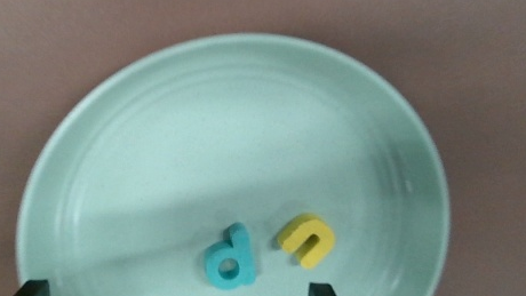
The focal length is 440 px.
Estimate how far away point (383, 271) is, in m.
0.229
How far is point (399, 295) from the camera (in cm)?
22.5
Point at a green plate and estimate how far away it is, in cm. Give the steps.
Pixel: (129, 154)
Opposite edges: (18, 219), (448, 219)
Size in pixels = 448 - 18 = 430 px
Physical size ~ 19.4 cm
Depth = focal length * physical size / size in pixels = 440 * 19.4 / 430 = 19.9 cm
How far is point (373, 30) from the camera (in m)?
0.210
